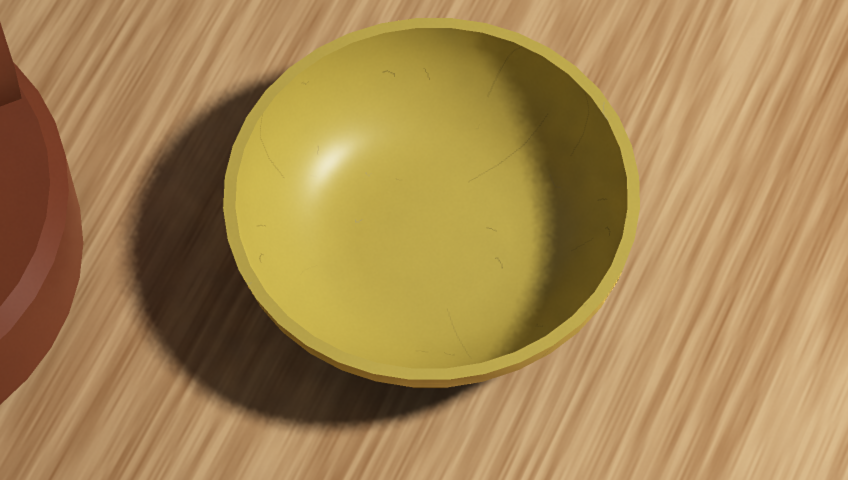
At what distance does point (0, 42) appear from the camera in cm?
56.5

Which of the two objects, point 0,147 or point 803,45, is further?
point 803,45

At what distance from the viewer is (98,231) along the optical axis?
27.46 inches

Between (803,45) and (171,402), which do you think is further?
(803,45)

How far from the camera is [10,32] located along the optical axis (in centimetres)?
72.7

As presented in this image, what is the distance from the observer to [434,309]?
2.231ft

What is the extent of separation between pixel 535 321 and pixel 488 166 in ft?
0.158

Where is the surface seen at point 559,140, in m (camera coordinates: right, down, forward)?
(0.034, -0.025, 0.693)

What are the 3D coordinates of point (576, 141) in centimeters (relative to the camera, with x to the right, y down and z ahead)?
(3.9, -2.5, 69.0)

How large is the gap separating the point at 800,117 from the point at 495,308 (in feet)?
0.323

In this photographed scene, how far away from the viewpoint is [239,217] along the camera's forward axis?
67.0 cm

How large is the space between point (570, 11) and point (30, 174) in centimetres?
15.5

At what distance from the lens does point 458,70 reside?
2.295ft

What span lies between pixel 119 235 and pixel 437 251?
8.2cm

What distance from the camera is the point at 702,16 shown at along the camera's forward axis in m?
0.725

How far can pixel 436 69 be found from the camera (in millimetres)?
700

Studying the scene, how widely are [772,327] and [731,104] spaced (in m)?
0.066

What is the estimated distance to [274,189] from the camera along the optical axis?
2.255ft

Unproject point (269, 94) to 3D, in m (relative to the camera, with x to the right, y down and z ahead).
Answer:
(-0.039, -0.036, 0.683)

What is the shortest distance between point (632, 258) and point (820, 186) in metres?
0.053
